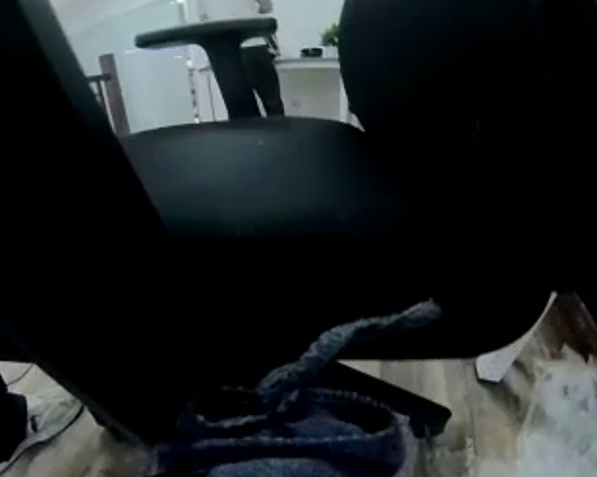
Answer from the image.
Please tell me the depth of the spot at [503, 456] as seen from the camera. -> 16.5 inches
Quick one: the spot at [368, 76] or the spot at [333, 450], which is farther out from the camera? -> the spot at [368, 76]
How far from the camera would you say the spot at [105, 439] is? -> 16.0 inches
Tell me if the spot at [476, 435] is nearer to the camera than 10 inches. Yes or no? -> no
